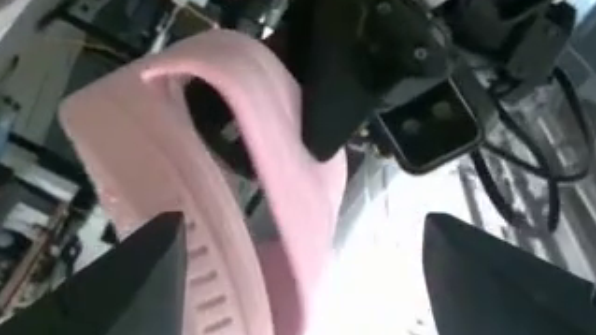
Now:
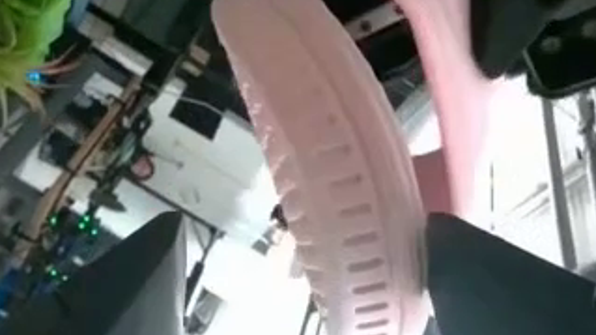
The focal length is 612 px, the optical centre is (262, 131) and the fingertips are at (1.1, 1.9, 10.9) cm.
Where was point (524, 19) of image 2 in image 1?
[352, 105]
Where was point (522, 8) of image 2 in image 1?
[349, 95]
